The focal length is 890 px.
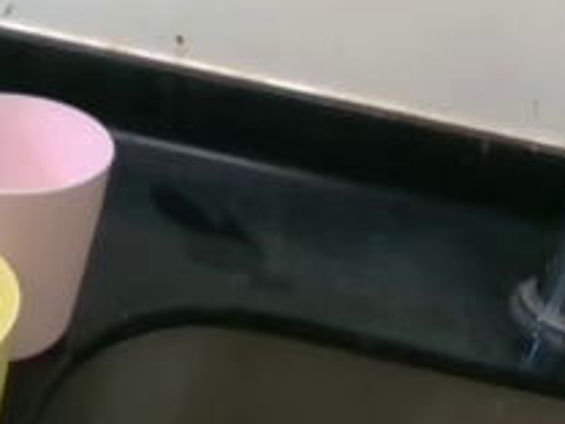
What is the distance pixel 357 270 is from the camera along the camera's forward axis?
432mm

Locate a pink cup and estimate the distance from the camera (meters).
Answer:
[6, 205], 0.290 meters

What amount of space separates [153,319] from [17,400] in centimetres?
7.2

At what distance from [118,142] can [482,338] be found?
223mm

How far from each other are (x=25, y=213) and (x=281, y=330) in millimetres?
135

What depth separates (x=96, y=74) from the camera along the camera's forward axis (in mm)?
495

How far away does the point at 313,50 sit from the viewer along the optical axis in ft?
1.654

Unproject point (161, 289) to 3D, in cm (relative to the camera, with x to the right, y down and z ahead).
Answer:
(-5.3, 3.3, 38.8)

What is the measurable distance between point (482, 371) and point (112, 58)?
0.259 metres

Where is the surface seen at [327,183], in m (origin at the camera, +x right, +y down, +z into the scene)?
(0.025, -0.016, 0.501)

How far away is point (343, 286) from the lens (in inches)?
16.40

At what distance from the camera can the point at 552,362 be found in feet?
1.315

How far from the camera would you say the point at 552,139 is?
0.516 meters

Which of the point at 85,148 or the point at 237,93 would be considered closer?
the point at 85,148

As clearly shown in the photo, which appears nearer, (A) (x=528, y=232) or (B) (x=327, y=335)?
(B) (x=327, y=335)

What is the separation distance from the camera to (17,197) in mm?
289

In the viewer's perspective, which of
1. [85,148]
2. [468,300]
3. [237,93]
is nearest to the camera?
[85,148]

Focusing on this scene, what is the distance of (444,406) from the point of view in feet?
1.249
